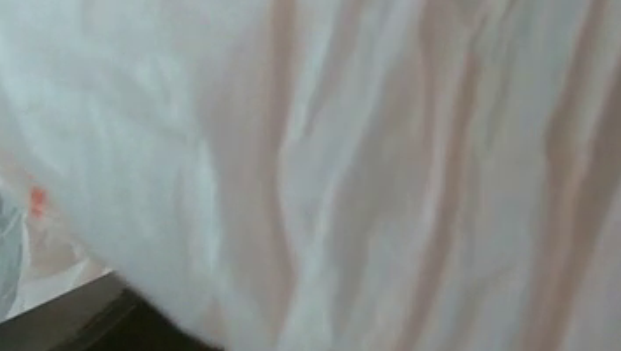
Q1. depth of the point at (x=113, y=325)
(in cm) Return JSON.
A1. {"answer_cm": 9}

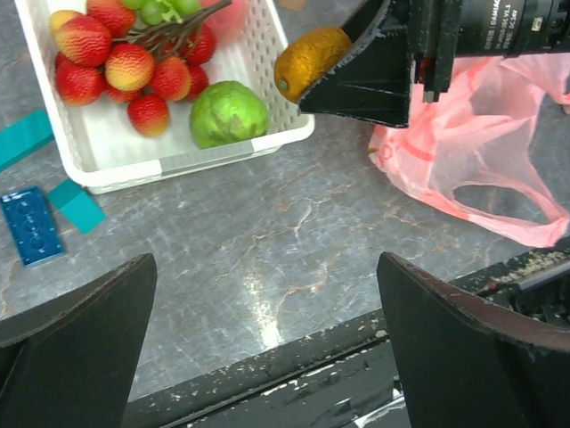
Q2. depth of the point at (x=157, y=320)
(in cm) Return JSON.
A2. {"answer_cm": 35}

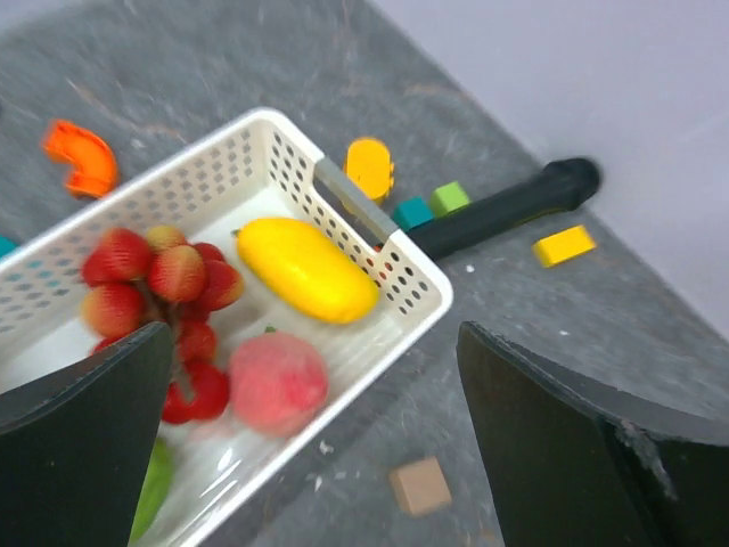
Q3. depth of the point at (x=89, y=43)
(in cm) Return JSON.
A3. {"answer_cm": 47}

